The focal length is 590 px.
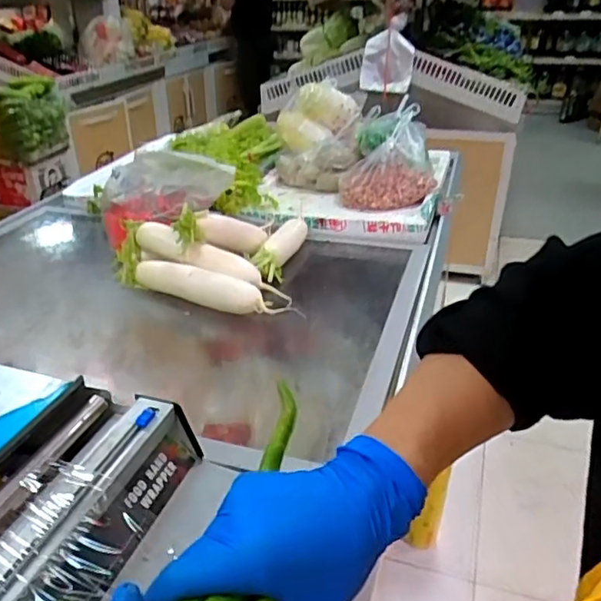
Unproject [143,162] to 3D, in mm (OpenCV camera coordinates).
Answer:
(-336, -294, 1248)

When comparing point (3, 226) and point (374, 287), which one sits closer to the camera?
point (374, 287)

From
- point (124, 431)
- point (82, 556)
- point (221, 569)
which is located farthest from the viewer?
point (124, 431)

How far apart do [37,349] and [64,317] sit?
74 mm

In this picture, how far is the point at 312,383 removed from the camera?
3.311 ft

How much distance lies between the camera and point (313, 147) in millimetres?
1576

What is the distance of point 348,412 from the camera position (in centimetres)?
100.4

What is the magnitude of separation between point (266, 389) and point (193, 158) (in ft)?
1.71

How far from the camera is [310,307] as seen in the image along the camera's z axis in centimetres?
110.0

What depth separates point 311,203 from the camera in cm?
141.1

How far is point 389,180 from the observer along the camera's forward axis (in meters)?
1.40

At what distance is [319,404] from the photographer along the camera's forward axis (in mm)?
1002

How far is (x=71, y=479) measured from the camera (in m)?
0.45

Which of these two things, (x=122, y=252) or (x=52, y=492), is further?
(x=122, y=252)

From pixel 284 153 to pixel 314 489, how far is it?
1347mm

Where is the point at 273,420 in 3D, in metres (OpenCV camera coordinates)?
(-0.043, 0.189, 0.911)

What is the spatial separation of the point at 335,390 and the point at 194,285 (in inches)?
11.87

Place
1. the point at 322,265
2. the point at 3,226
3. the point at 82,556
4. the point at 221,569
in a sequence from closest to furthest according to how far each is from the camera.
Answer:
the point at 221,569 < the point at 82,556 < the point at 322,265 < the point at 3,226

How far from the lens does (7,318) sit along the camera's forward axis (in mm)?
1163

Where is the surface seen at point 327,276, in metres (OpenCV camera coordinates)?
(0.052, -0.046, 1.138)

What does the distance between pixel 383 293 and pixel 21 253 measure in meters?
0.82

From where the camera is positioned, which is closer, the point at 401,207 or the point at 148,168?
the point at 148,168

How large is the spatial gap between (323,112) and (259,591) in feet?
4.88
